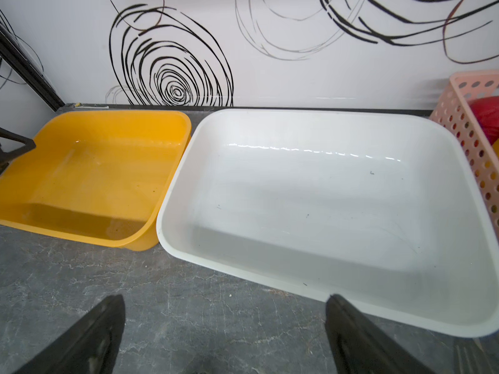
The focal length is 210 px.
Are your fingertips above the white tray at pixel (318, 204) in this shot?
No
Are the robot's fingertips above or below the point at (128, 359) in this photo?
Above
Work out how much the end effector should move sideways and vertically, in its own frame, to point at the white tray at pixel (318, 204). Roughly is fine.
Right by 14 cm, down by 8 cm
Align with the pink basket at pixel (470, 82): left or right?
Right
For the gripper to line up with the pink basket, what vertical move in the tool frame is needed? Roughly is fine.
Up by 8 cm
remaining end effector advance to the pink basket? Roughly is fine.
26 cm
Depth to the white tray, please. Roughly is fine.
32 cm
